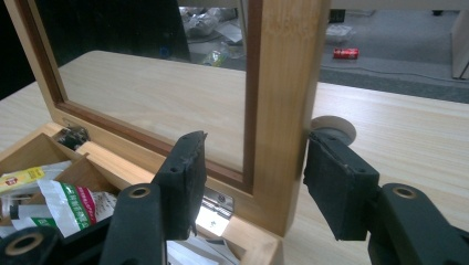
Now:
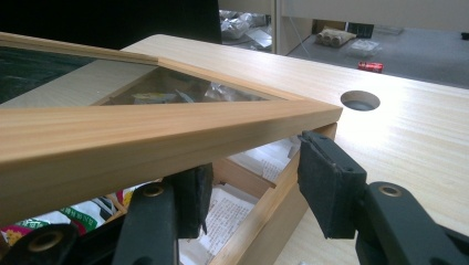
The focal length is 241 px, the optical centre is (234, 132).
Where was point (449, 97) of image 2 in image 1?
[443, 117]
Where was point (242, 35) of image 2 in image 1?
[212, 32]
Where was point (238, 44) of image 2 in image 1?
[208, 41]
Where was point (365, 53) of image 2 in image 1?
[339, 39]
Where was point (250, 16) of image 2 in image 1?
[218, 9]
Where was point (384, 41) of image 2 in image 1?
[357, 24]
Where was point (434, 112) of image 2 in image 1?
[426, 142]
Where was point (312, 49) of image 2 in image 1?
hidden
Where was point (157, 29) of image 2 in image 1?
[110, 37]
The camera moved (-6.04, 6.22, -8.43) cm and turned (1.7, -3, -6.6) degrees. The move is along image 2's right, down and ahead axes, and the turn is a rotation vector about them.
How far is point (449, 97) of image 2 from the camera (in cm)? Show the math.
Match in image 1: (443, 117)
Lens distortion: small
Without the rotation = (443, 117) rotated by (-1.7, 3, 6.6) degrees = (466, 150)
Disparity in y = 150 - 97 = 53 px
Pixels from centre = 150 - 132 = 18 px
Depth = (focal length * move down - pixels from centre * move ahead) / disparity = (241 * 6.22 - 18 * (-8.43)) / 53 = (1499.02 - (-151.74)) / 53 = 1650.76 / 53 = 31.1 cm
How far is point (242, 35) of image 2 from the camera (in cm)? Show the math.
Match in image 1: (212, 32)
Lens distortion: small
Without the rotation = (212, 32) rotated by (-1.7, 3, 6.6) degrees = (236, 39)
Disparity in x = 236 - 242 = -6 px, too small to triangulate
Depth: about 212.2 cm
